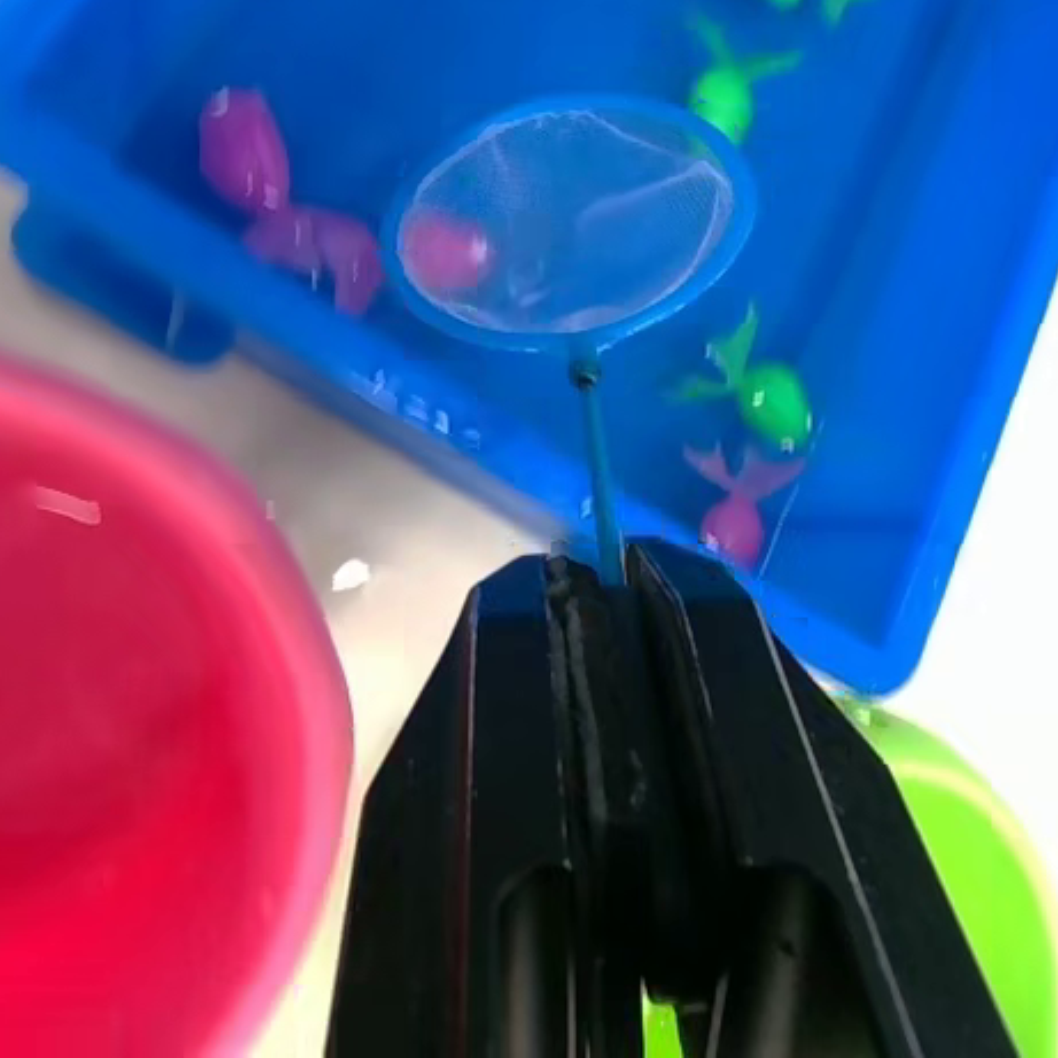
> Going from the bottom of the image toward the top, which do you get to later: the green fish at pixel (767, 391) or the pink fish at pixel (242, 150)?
the pink fish
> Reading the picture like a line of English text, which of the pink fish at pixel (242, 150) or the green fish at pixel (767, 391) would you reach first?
the pink fish
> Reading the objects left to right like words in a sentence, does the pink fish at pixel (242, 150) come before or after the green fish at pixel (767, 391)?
before
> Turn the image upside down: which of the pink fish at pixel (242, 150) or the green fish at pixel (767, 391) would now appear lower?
the pink fish
